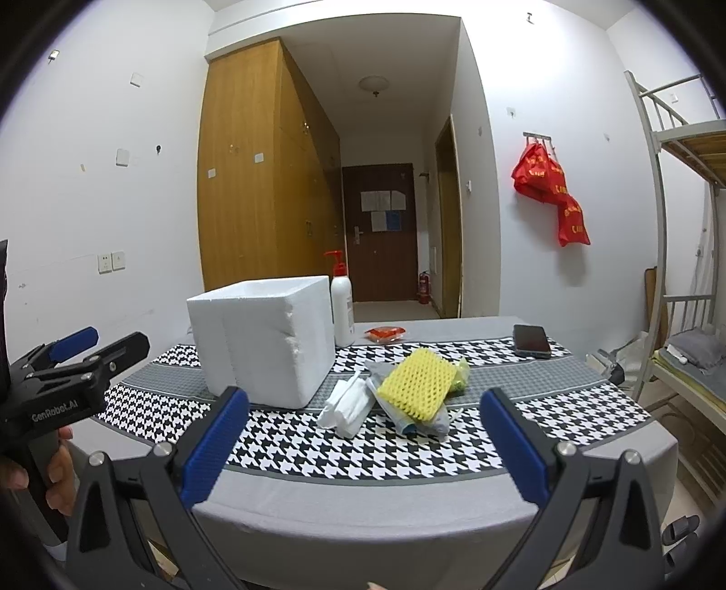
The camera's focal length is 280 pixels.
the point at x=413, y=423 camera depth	300 mm
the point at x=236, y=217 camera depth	1543 mm
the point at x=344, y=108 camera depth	2700 mm
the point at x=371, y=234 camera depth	3972 mm
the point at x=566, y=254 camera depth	1305 mm
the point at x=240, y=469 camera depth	245 mm
